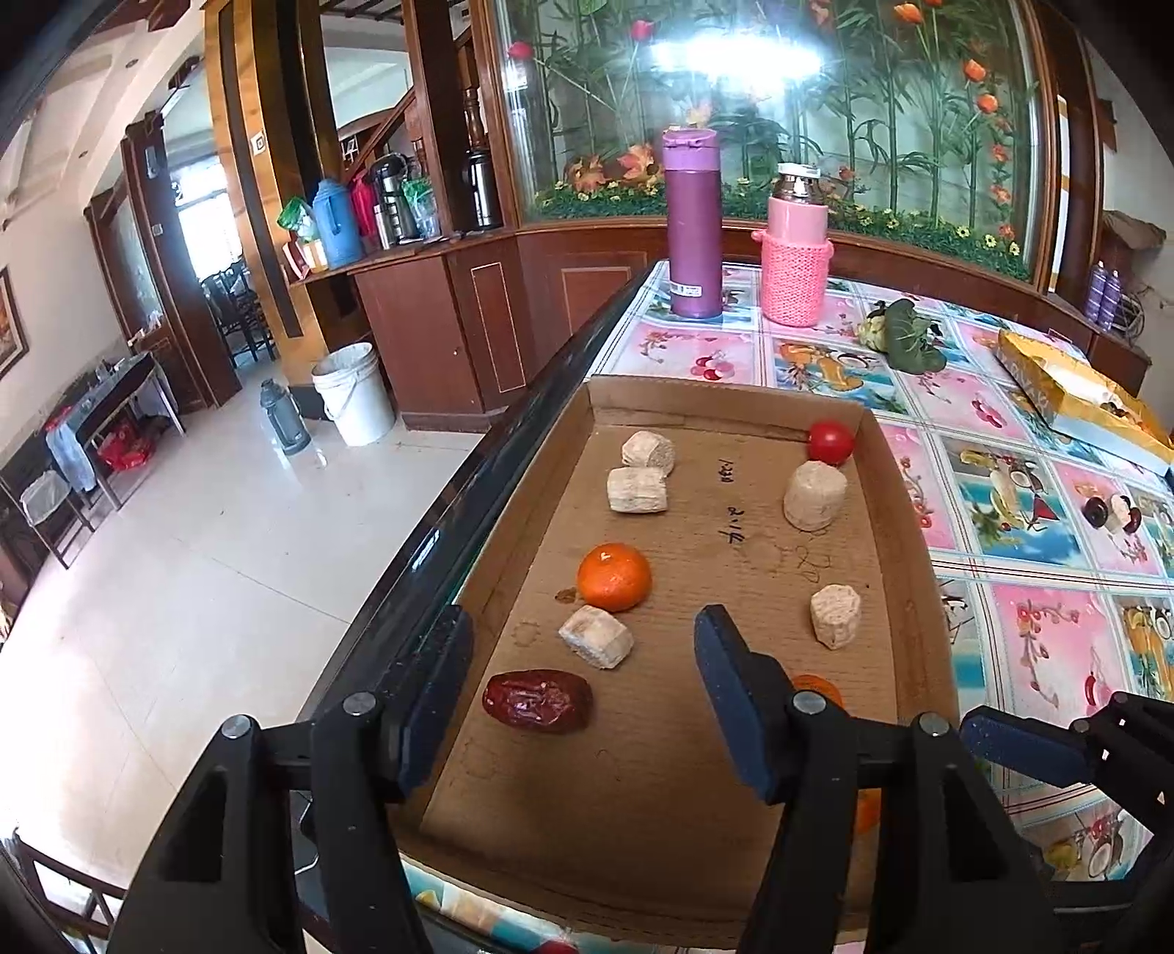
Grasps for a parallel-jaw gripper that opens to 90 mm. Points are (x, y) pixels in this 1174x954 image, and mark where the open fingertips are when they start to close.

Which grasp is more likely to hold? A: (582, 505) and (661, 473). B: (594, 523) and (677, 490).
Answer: B

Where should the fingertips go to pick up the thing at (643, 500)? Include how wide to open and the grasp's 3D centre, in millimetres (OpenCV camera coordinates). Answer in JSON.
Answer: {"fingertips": [[600, 518], [671, 495]], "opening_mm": 45, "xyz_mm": [30, 7, 257]}

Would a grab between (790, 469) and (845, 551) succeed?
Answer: Yes

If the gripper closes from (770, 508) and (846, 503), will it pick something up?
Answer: Yes

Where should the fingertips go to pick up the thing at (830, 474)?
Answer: [[768, 495], [854, 524]]

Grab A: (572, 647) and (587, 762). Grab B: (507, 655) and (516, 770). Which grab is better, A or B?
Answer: B

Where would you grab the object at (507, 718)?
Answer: [[536, 652], [549, 768]]

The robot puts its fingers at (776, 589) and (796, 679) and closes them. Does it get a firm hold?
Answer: No

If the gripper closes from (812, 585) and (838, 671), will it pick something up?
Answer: Yes

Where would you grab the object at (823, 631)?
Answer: [[786, 601], [869, 651]]

